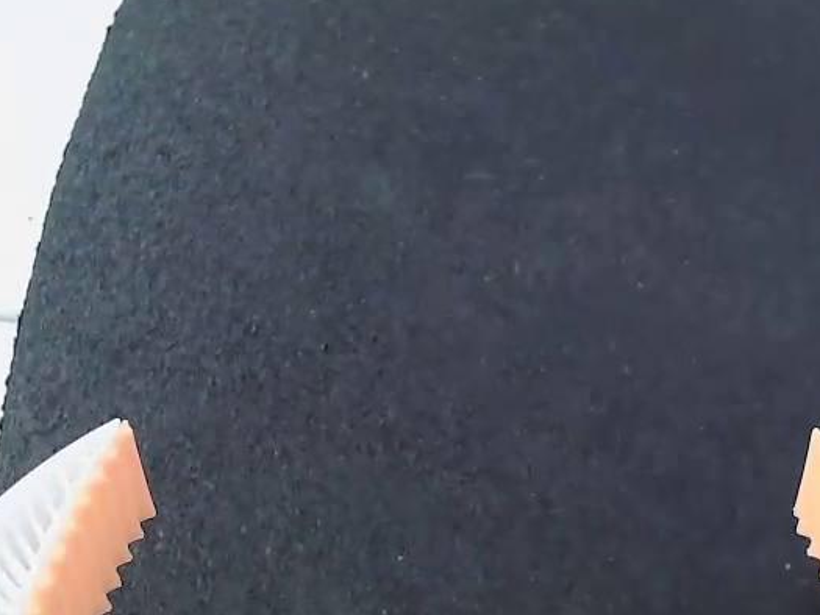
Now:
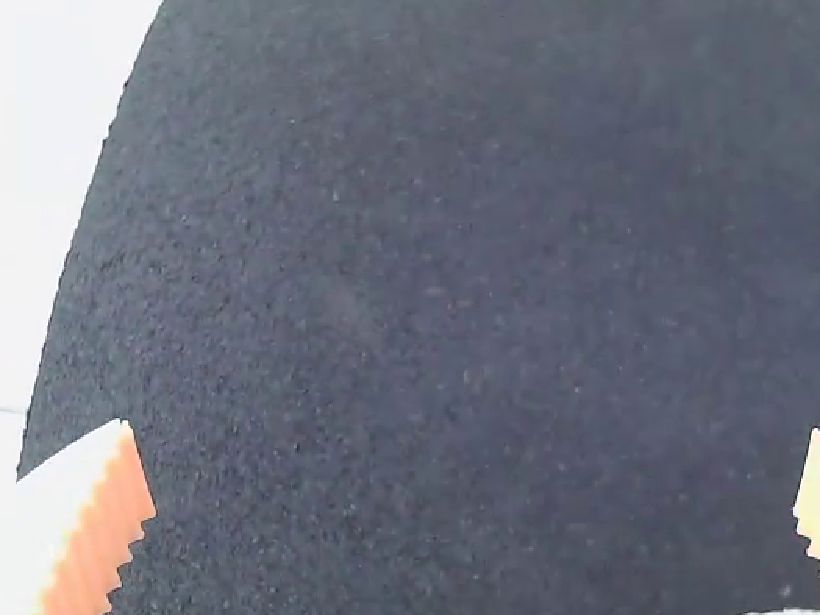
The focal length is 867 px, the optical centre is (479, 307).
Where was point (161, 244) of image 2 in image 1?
[171, 129]
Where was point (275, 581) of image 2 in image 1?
[301, 501]
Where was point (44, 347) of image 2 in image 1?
[39, 246]
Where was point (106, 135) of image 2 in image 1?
[112, 21]
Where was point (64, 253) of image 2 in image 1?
[64, 146]
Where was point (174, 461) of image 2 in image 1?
[183, 365]
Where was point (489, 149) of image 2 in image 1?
[533, 28]
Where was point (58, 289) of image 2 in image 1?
[56, 183]
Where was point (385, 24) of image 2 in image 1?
out of view
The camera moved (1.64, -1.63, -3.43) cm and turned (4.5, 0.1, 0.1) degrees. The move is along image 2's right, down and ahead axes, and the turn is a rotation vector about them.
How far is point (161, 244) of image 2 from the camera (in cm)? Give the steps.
In image 1: (171, 129)
Lens distortion: too large to triangulate
Estimated depth ≈ 33.1 cm
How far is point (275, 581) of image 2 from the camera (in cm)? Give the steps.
In image 1: (301, 501)
Lens distortion: too large to triangulate
Estimated depth ≈ 27.0 cm
